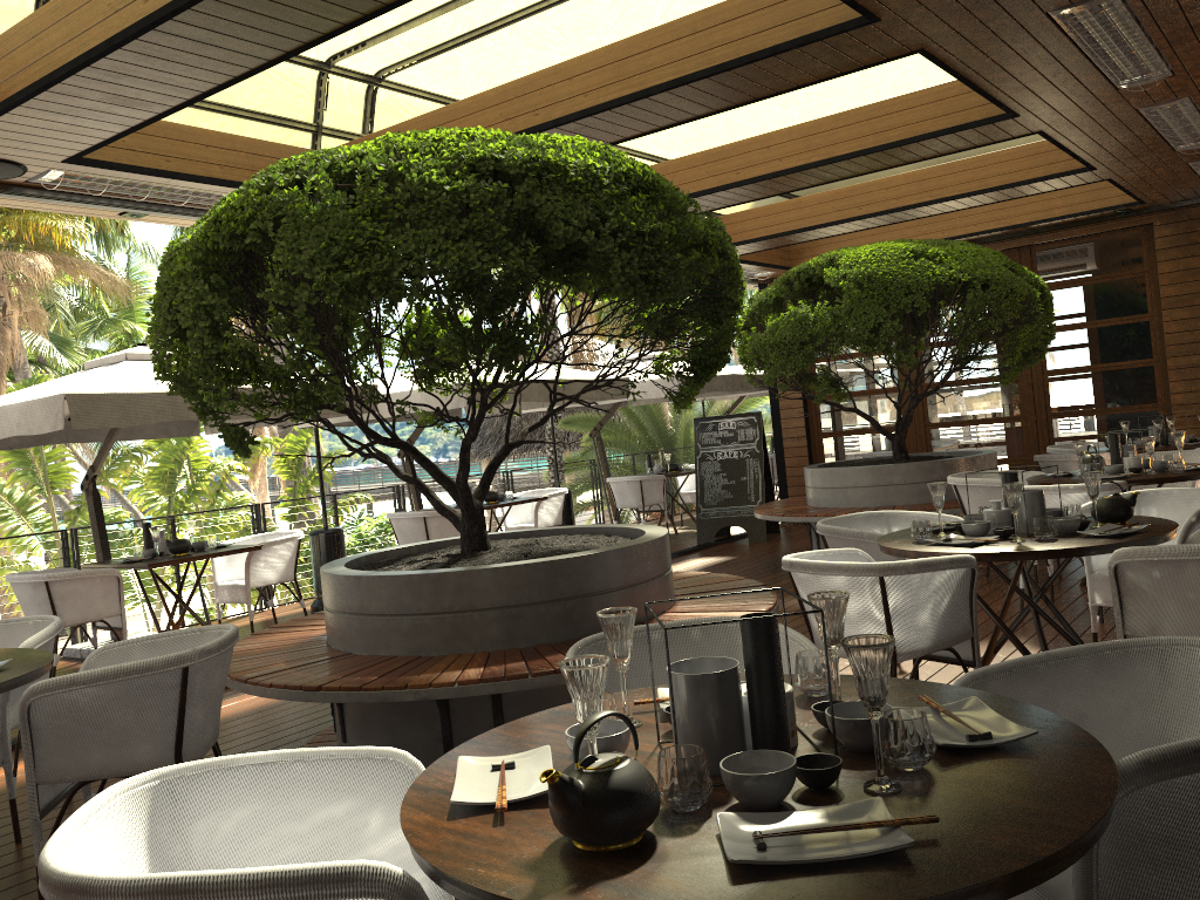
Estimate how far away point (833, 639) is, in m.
1.974
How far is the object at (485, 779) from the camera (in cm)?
175.3
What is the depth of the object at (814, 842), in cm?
141.2
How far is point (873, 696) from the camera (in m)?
1.549
